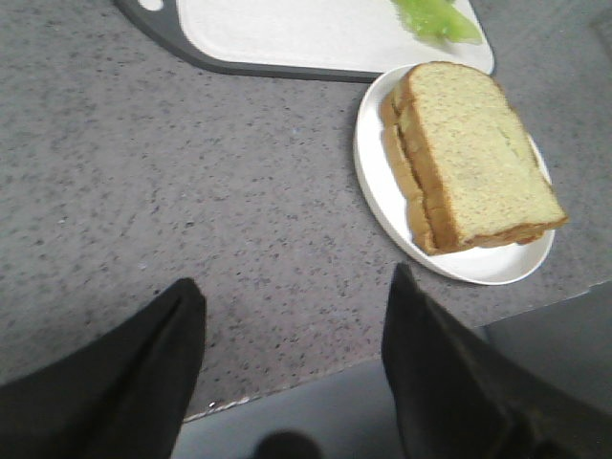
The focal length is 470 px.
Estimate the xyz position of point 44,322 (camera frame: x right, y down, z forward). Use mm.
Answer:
(-120, 52, 216)

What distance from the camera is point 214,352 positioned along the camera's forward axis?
24.3 centimetres

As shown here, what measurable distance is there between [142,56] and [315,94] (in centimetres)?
12.1

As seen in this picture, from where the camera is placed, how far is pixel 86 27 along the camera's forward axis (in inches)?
11.36

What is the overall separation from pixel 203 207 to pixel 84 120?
0.266ft

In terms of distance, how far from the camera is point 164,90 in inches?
11.57

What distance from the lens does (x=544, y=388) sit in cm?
7.4

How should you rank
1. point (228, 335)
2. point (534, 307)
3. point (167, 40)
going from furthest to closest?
point (534, 307), point (167, 40), point (228, 335)

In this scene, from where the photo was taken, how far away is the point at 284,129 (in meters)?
0.321

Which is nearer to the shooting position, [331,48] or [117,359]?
[117,359]

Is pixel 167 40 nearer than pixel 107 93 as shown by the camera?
No

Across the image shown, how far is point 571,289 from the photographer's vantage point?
0.379 m

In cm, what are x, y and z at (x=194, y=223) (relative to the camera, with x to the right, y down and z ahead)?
(-6.4, 0.9, 26.7)

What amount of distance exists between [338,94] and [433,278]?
153 mm

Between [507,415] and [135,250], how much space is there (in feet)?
0.704

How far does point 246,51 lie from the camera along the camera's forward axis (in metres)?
0.327

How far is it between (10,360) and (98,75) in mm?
163

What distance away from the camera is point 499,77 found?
46.0cm

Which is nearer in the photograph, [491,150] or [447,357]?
[447,357]

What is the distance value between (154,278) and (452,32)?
1.062ft

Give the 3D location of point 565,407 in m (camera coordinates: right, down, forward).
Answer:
(0.038, 0.029, 0.069)

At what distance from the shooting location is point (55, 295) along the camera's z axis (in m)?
0.223

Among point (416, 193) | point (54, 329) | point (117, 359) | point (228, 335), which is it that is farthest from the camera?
point (416, 193)
